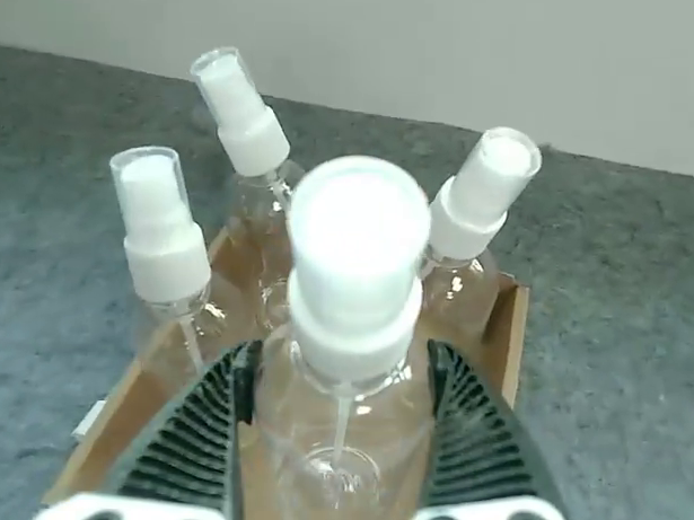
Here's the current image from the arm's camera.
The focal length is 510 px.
Which is nearest the camera out of the point at [454, 120] and the point at [14, 467]?
Answer: point at [14, 467]
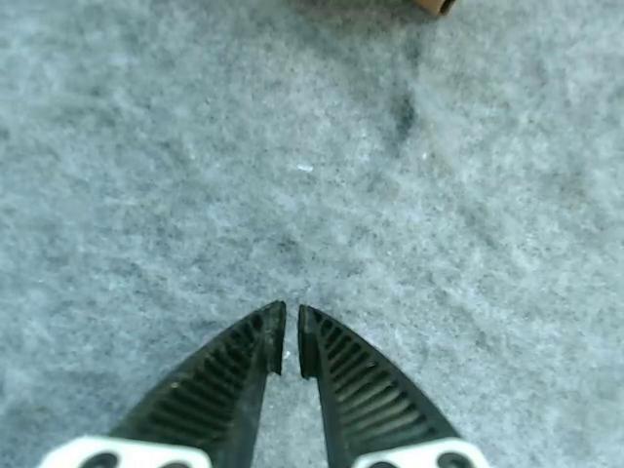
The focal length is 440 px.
Which is nearest the camera out of the point at [417, 437] and the point at [530, 251]?
Answer: point at [417, 437]
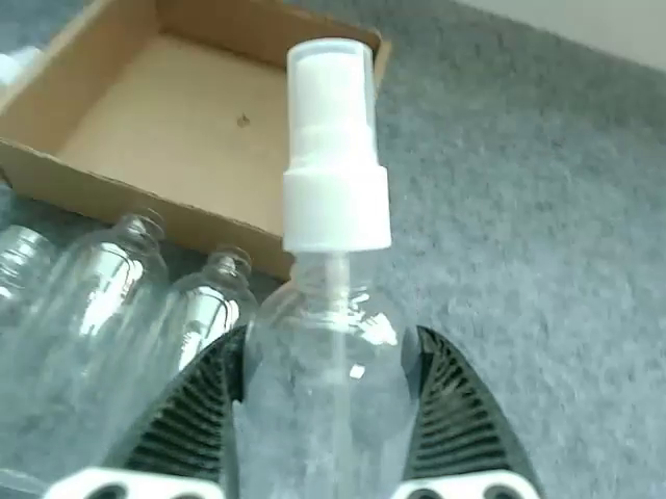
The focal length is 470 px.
Which is nearest the camera out of the point at [513, 204] and the point at [435, 435]?
Answer: point at [435, 435]
